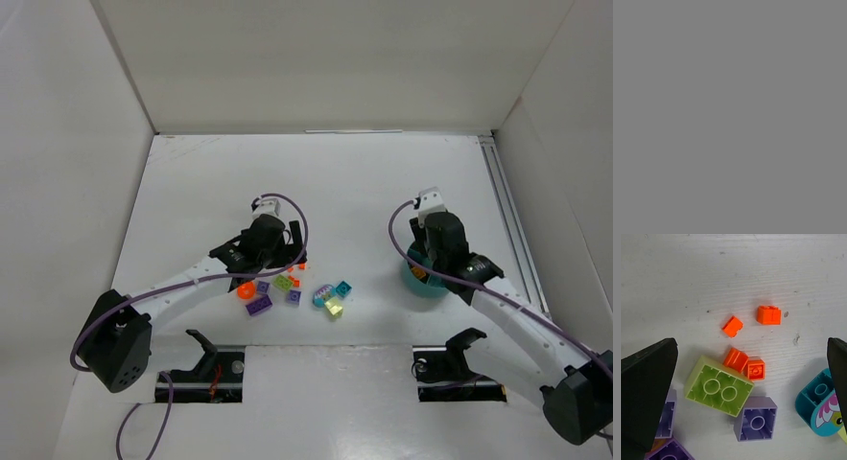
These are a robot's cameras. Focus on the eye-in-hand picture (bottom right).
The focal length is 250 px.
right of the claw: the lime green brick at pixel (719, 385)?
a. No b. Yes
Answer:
a
